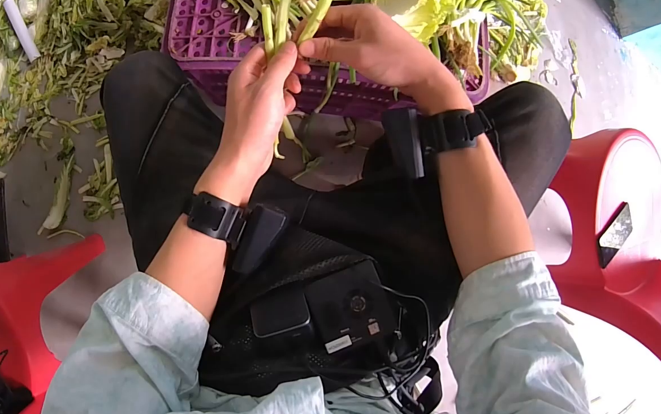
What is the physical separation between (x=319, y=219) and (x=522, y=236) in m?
0.220

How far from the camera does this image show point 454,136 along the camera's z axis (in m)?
0.307

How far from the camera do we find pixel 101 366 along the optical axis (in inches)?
9.41

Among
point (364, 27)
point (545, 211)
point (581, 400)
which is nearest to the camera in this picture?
point (581, 400)

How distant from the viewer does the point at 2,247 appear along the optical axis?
809 millimetres

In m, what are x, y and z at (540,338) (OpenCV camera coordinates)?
(0.194, 0.108, 0.256)

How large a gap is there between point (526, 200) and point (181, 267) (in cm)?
38.7

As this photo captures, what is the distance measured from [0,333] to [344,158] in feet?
3.201

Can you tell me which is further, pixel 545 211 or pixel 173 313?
pixel 545 211

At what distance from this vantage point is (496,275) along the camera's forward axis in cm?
30.3

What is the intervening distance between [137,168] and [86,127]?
73.7cm

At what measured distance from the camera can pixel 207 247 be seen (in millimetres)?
313

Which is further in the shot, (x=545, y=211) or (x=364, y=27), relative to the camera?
(x=545, y=211)

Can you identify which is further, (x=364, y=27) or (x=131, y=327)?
(x=364, y=27)

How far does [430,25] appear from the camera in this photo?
49.3cm

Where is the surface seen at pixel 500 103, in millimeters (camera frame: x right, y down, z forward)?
(218, -135, 393)

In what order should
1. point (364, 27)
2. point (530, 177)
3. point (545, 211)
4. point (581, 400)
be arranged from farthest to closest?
point (545, 211) > point (530, 177) > point (364, 27) > point (581, 400)

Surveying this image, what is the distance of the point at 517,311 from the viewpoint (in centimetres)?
26.8

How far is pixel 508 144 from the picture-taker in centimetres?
36.6

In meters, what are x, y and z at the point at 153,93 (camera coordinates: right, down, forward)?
(-0.215, -0.149, 0.382)

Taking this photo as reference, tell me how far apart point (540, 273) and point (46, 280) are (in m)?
0.926

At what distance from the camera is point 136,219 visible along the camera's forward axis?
0.375 m

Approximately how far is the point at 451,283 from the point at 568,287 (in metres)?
0.478
